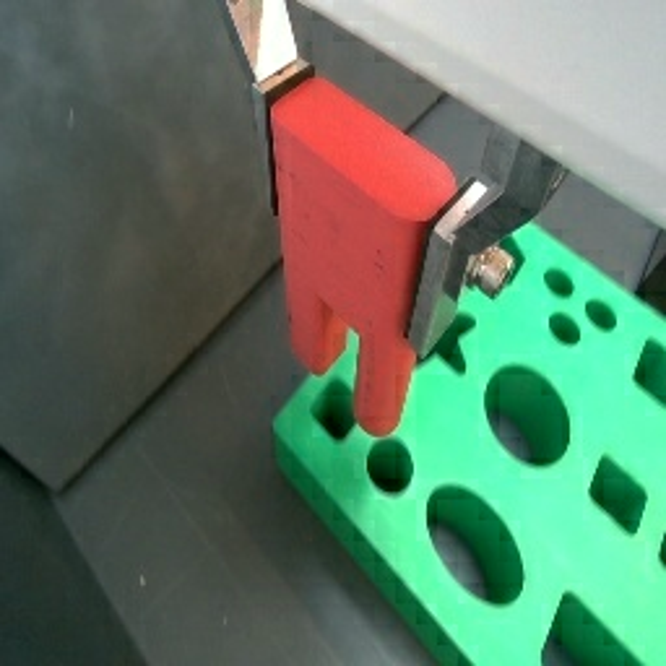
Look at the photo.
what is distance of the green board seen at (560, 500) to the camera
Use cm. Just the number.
23
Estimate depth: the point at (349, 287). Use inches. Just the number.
6
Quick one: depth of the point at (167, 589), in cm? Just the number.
25
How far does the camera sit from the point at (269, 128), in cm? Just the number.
14
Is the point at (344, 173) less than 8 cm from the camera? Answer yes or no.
no
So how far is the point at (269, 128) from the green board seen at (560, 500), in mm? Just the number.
213
